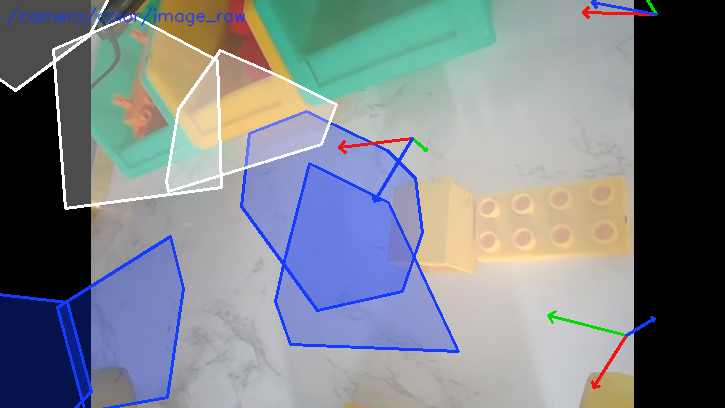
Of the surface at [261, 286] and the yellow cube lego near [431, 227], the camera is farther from the surface at [261, 286].
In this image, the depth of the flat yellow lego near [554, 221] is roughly 195 mm.
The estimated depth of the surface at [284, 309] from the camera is 297 mm.
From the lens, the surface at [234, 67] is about 391 mm away.
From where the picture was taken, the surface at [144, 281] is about 418 mm away.
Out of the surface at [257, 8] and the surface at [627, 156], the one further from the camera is the surface at [257, 8].
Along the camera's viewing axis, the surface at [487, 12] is 226 mm out.
